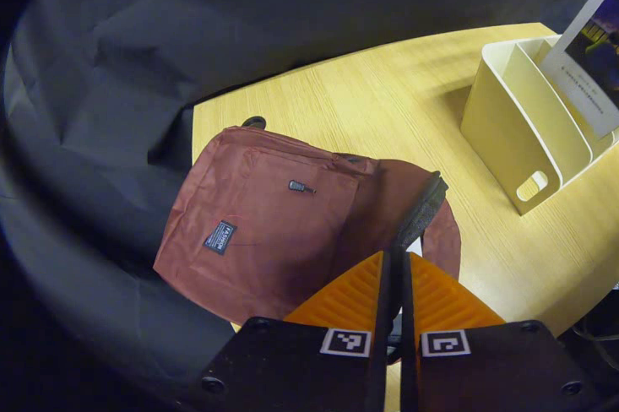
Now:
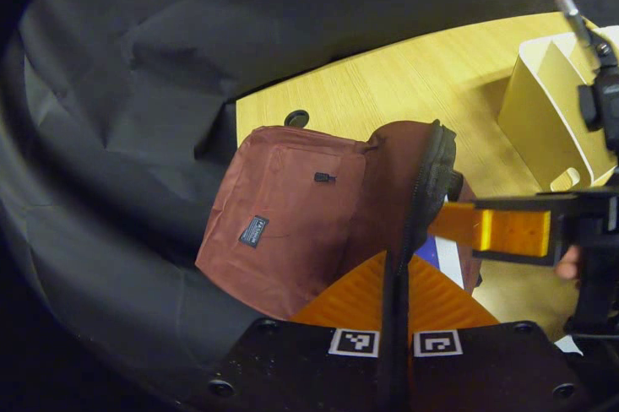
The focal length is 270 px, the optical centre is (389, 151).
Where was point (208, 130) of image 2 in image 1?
[163, 135]
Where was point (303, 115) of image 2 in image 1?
[261, 121]
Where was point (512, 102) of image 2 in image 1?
[474, 107]
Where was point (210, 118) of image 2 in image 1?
[166, 123]
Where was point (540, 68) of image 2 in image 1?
[505, 72]
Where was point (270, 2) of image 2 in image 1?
[235, 2]
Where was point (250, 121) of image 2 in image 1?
[207, 127]
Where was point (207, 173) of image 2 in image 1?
[161, 179]
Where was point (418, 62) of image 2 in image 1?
[380, 69]
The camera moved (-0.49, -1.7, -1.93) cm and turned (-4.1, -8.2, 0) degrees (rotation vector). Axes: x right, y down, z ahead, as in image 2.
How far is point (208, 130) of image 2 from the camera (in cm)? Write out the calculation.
In image 1: (163, 135)
Lens distortion: too large to triangulate
Depth ≈ 46.9 cm
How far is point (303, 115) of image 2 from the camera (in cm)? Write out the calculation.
In image 1: (261, 121)
Lens distortion: too large to triangulate
Depth ≈ 52.0 cm
